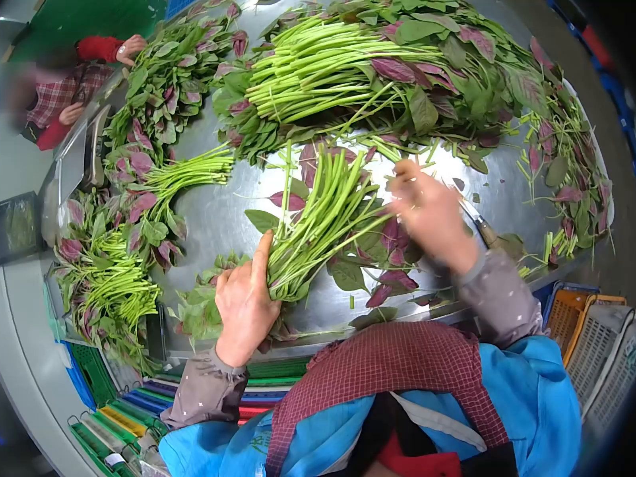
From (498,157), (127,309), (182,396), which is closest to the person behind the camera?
(182,396)

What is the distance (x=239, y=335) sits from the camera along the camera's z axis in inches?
10.58

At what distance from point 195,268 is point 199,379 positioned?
0.334 metres

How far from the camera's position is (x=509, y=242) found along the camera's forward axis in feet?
1.167

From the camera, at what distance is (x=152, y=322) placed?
2.072ft

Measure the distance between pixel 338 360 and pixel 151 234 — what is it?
18.82 inches

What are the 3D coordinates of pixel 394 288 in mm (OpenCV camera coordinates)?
(138, 87, 413)

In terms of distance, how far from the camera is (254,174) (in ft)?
1.538

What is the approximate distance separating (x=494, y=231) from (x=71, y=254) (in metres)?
1.033

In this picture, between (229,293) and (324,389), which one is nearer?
(324,389)

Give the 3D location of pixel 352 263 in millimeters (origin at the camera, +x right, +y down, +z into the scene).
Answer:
(62, 44, 435)

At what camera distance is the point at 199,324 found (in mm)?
301

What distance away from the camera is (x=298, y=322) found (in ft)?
1.546

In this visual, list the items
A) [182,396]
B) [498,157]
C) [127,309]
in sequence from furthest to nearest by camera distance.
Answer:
[127,309], [498,157], [182,396]

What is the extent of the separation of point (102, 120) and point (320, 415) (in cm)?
100.2

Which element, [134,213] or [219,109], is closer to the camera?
[219,109]

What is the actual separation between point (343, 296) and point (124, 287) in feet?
1.873

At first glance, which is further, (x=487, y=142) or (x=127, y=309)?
(x=127, y=309)

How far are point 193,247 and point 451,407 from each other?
0.558 m

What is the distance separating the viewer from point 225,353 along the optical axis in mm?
262

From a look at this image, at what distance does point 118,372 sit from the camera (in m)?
1.097

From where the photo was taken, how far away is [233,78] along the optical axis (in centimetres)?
35.6

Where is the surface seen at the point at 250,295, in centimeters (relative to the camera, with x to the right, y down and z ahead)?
(-8.0, 6.9, 27.8)
